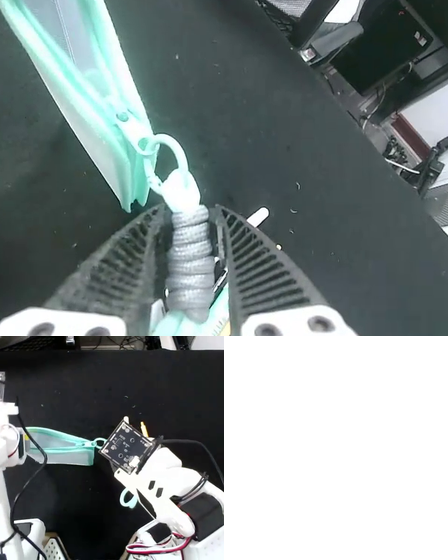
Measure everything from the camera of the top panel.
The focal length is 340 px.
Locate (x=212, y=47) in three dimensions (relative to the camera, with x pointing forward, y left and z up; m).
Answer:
(0.424, 0.014, 0.151)

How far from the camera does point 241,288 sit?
9.0 centimetres

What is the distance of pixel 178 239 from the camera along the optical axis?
126 millimetres

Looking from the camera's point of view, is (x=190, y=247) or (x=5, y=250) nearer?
(x=190, y=247)

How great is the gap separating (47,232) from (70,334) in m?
0.247

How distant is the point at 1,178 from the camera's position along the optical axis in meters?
0.289

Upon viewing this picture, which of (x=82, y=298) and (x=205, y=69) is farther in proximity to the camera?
(x=205, y=69)

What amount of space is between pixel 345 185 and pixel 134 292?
0.373m

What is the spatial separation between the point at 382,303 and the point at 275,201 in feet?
0.535

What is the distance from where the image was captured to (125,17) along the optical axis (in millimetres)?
396

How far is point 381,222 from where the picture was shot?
41.4cm

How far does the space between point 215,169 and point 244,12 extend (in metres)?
0.241

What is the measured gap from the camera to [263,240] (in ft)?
0.354

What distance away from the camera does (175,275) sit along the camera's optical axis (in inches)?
4.88

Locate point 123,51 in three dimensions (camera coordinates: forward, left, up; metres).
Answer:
(0.377, 0.112, 0.129)

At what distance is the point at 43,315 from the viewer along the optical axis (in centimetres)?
7.5

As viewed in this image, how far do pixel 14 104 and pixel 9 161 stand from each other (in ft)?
0.186

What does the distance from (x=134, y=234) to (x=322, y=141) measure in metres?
0.359

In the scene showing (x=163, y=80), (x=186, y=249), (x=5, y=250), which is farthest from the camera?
(x=163, y=80)

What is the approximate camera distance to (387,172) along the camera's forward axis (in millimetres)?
450

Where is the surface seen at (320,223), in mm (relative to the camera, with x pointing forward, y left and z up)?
(385, -110, -63)

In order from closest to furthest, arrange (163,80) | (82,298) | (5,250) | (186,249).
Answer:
(82,298), (186,249), (5,250), (163,80)

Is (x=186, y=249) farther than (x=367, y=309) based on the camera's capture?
No
